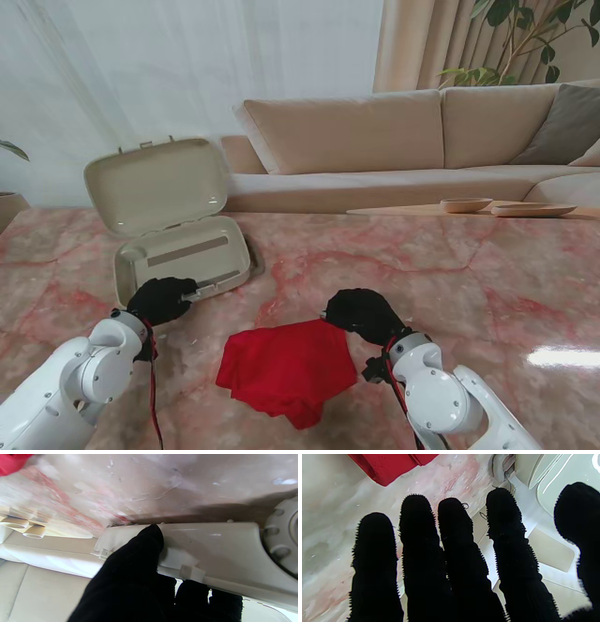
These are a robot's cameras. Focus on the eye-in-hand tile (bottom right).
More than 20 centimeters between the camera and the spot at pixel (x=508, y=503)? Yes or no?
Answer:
no
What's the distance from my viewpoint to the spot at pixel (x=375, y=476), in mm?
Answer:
I'd estimate 153 millimeters.
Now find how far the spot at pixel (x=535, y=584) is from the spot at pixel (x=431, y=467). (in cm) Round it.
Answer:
Estimated: 17 centimeters.
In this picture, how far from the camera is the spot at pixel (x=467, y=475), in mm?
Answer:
It's about 319 millimeters away.
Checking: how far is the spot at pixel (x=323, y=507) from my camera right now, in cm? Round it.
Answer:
16 centimeters, roughly.
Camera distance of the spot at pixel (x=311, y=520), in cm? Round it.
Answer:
About 16 centimeters.
